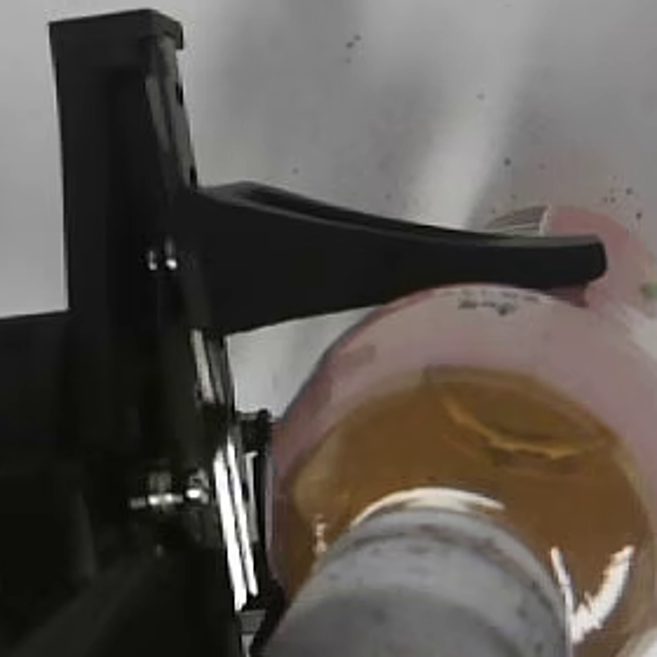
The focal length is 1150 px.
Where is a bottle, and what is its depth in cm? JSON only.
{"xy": [493, 463], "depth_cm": 13.1}
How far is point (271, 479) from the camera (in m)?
0.150
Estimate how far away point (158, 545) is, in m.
0.182
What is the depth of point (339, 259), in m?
0.184
